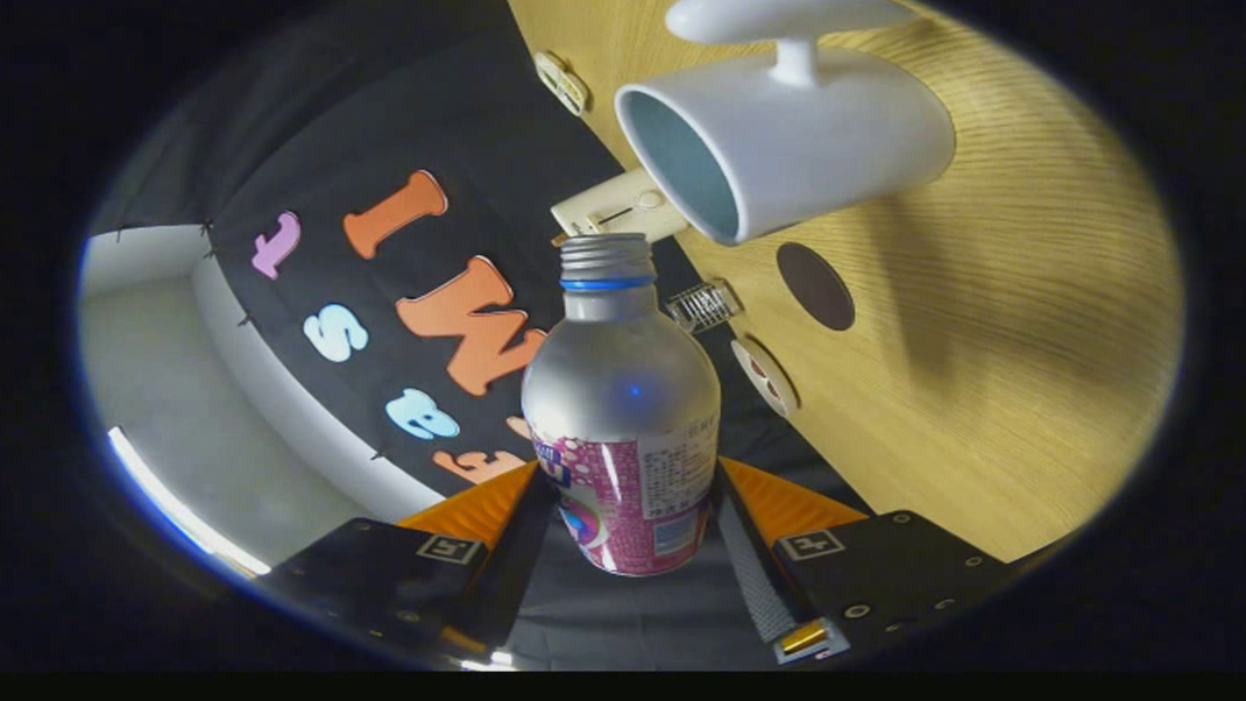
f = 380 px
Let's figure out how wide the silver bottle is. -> 60 mm.
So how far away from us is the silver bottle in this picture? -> 101 mm.
